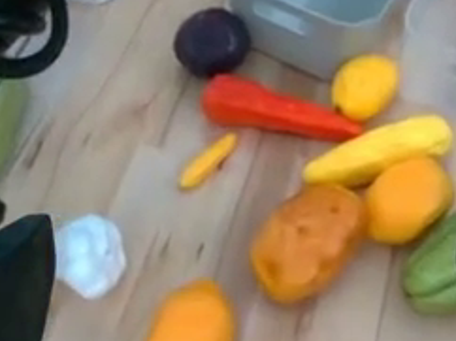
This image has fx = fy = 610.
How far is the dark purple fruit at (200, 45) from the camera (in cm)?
52.2
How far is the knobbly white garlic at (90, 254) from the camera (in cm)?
41.9
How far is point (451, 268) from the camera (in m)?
0.41
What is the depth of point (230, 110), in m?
0.51
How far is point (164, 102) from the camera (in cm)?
54.7
